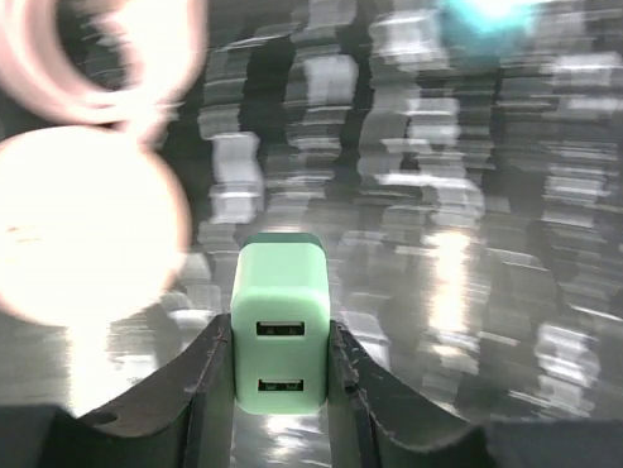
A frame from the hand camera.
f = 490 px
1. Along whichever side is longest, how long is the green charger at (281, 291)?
56 mm
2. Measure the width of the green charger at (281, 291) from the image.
25 mm
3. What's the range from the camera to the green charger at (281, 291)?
126 mm
